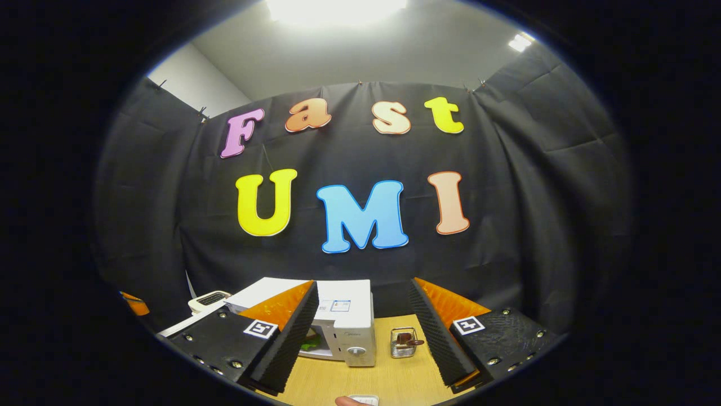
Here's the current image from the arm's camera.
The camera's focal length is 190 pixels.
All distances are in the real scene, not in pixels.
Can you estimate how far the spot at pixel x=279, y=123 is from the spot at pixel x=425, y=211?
~79 centimetres
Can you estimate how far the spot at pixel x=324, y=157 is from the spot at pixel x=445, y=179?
~51 centimetres
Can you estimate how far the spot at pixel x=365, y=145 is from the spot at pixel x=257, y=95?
~207 centimetres
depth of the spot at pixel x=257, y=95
Its depth is about 158 centimetres.
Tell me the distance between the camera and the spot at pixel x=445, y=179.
I'd say 69 centimetres.
